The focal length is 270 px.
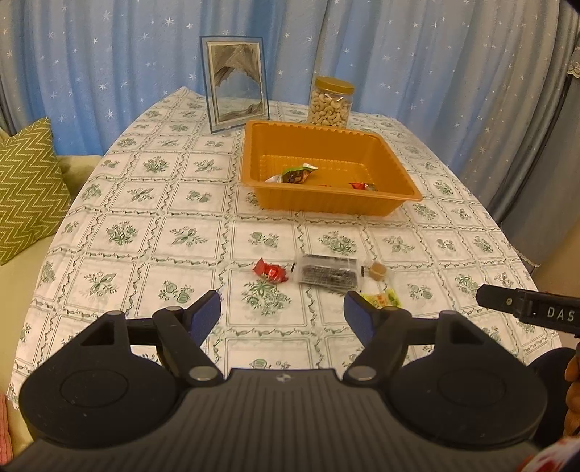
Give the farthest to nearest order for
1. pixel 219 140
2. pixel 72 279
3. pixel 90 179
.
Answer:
pixel 219 140 → pixel 90 179 → pixel 72 279

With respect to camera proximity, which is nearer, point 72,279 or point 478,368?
point 478,368

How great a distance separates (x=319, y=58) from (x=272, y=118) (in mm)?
296

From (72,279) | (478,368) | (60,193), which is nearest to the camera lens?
(478,368)

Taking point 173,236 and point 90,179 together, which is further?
point 90,179

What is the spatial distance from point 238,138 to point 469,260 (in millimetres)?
510

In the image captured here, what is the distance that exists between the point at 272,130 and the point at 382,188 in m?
0.230

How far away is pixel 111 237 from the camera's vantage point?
0.315m

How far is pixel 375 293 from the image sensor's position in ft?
1.017

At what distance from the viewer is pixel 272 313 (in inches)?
10.89

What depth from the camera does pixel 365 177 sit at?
0.500 meters

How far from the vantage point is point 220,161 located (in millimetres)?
474

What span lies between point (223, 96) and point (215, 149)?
0.431ft

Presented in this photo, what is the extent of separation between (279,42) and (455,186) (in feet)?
2.093

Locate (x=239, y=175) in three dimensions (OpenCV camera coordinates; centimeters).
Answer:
(-7.5, -9.2, 45.2)

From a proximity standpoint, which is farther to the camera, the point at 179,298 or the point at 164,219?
the point at 164,219

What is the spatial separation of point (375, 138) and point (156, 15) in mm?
762

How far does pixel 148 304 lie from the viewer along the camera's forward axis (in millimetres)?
259

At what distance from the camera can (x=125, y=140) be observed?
1.639 feet

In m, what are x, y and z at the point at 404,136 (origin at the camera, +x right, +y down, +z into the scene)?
(0.361, -0.279, 0.718)

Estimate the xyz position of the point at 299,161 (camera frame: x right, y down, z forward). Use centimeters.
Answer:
(3.1, -13.1, 50.8)

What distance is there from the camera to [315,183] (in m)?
0.461

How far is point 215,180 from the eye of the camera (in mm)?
437
